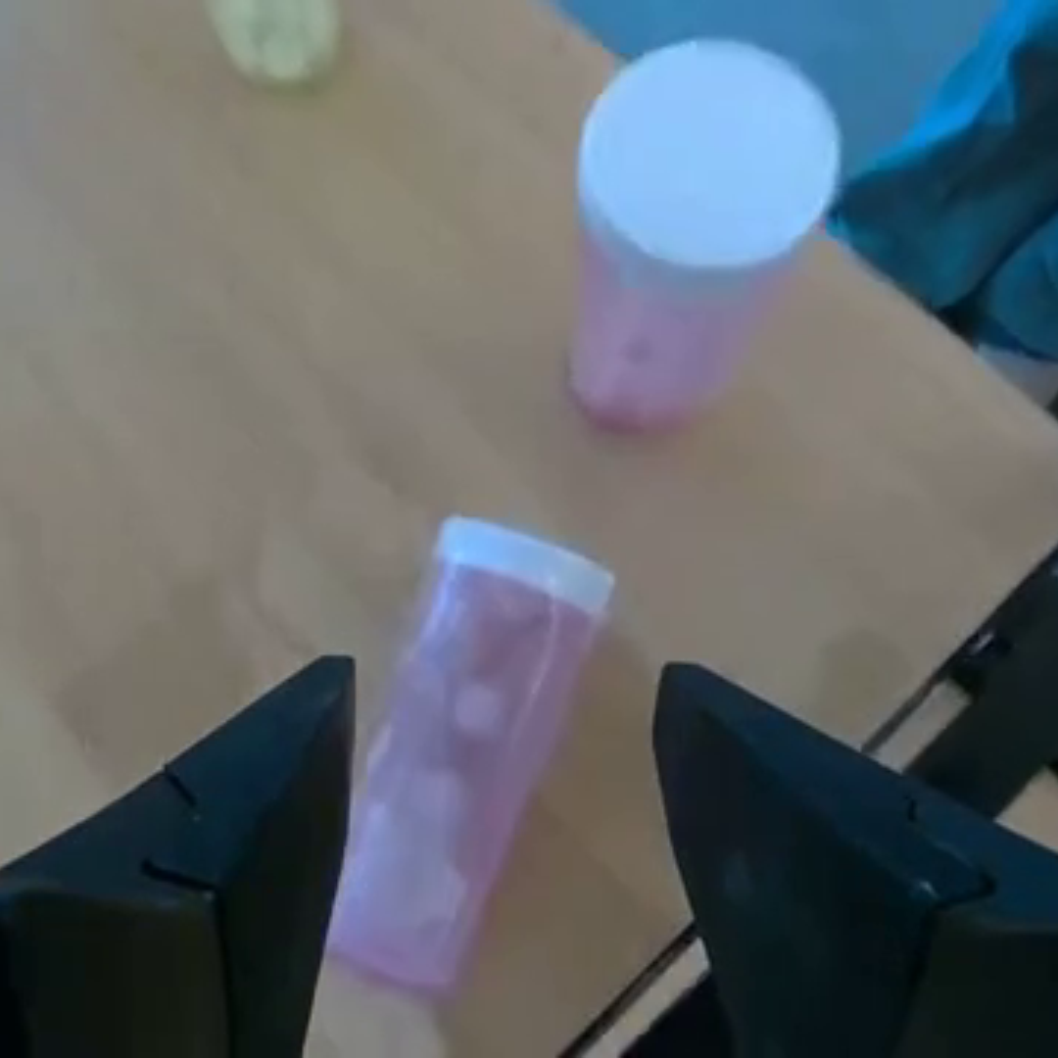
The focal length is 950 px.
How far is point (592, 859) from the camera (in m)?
0.146
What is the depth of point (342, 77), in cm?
17.5
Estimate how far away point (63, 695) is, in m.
0.158
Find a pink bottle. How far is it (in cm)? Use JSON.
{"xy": [471, 739], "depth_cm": 14.4}
